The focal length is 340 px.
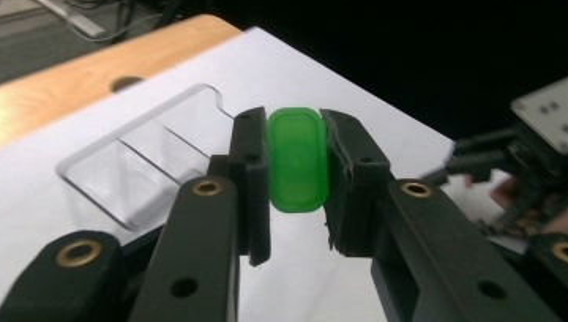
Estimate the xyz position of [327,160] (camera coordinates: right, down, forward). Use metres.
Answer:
(0.013, 0.000, 0.102)

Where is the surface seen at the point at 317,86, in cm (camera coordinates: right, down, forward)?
(4.9, -11.0, 50.8)

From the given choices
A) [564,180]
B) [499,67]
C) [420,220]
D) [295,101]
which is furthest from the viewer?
[499,67]

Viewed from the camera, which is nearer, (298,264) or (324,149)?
(324,149)

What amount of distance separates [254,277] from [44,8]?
6.020 ft

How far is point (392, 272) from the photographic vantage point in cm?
8.3

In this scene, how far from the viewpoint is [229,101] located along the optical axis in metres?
0.424

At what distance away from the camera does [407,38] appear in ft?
2.139

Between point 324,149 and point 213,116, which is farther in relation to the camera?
point 213,116

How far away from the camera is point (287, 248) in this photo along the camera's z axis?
0.306 m

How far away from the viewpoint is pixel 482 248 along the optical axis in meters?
0.062

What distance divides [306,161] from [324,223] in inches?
9.67

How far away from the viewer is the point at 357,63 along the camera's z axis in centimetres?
72.6

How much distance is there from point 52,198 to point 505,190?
43.4 centimetres

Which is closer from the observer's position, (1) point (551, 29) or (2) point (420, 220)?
(2) point (420, 220)

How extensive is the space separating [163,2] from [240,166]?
1.966 meters

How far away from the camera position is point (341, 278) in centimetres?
30.2

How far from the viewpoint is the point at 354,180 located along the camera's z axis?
87mm

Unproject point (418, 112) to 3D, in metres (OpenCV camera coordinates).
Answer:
(0.268, -0.096, 0.697)

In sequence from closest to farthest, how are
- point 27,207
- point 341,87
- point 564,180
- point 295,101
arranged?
point 27,207 < point 564,180 < point 295,101 < point 341,87

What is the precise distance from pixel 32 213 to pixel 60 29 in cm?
156.0

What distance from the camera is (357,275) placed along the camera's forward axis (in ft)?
1.011

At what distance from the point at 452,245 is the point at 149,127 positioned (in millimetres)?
264
